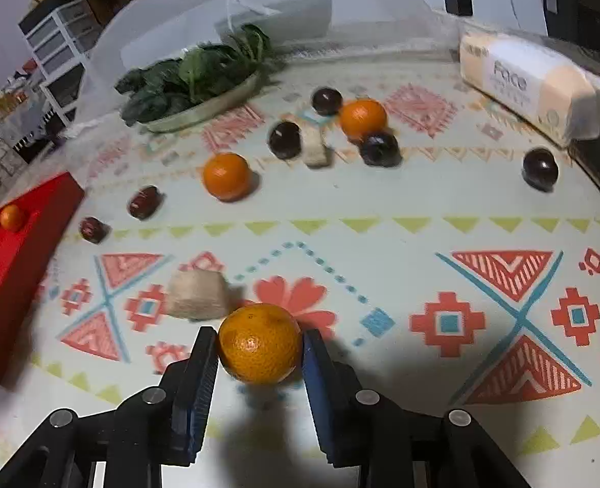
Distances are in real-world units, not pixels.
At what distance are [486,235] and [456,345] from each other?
7.0 centimetres

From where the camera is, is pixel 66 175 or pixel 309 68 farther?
pixel 309 68

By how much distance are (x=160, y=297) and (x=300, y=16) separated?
0.384 metres

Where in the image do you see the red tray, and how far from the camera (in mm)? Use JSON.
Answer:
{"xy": [16, 260], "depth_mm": 194}

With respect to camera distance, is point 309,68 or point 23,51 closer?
point 309,68

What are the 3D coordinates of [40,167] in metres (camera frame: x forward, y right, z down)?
(0.450, -0.506, -0.162)

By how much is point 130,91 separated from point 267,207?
32.0 centimetres

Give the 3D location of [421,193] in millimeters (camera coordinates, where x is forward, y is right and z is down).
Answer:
(189, 78, -32)

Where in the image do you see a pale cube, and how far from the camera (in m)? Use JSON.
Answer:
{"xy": [314, 148], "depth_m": 0.207}

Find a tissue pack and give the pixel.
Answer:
(527, 86)

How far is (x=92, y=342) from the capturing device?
0.536 ft

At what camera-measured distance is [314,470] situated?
0.104m

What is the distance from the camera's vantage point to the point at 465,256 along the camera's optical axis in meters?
0.154

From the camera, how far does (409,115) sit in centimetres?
25.0

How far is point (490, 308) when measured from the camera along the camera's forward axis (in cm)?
13.2

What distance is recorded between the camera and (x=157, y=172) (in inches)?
10.97

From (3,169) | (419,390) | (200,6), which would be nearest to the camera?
(419,390)

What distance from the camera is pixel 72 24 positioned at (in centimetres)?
92.7

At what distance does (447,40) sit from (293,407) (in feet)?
1.321

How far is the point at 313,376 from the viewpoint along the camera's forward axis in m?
0.094
